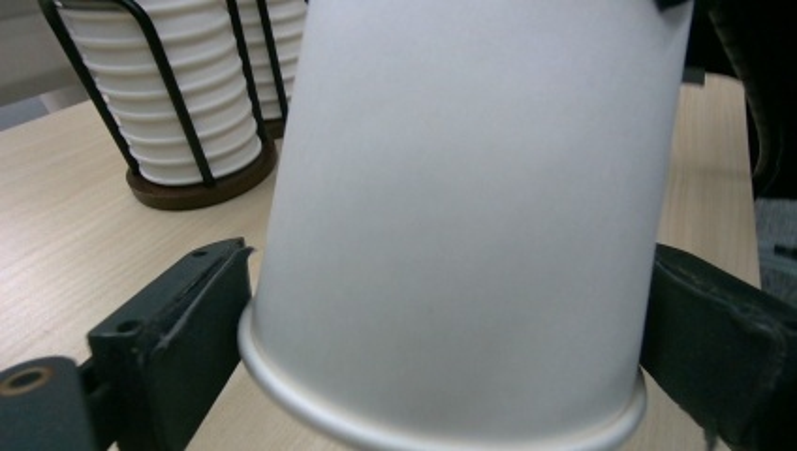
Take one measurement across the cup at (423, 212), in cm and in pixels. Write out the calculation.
Real size ≈ 6.6 cm
Opposite edges: (274, 195), (655, 239)
Size in the image = √((655 - 274)² + (239 - 195)²) = 384 px
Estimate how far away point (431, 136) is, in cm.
5.6
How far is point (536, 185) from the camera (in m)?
0.056
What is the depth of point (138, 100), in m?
0.221
